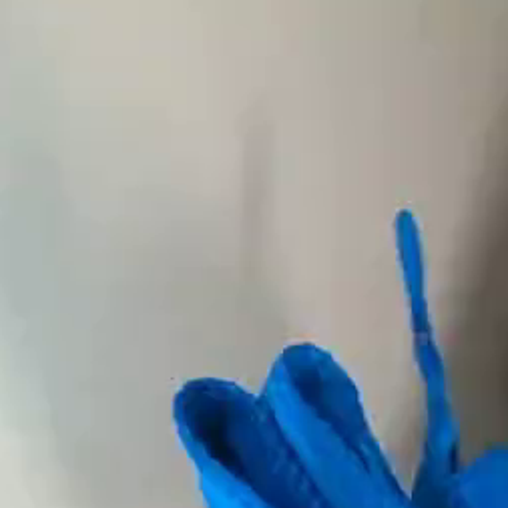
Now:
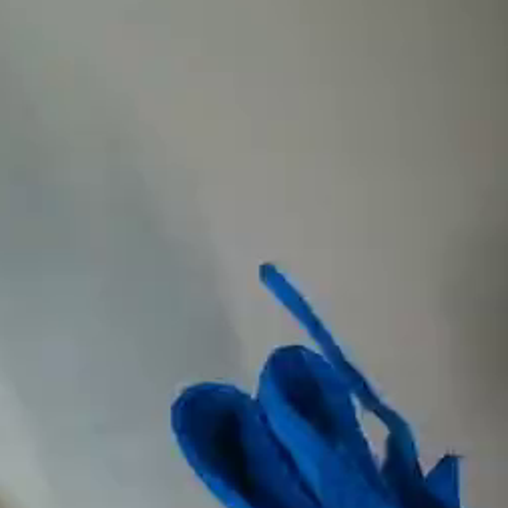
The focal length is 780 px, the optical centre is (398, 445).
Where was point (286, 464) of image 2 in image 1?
moved
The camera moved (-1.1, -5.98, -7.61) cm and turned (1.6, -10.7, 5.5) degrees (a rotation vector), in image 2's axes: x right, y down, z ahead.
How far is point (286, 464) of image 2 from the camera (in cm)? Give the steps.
Match in image 1: it moved, so can't triangulate
Depth by eye ≈ 13.6 cm
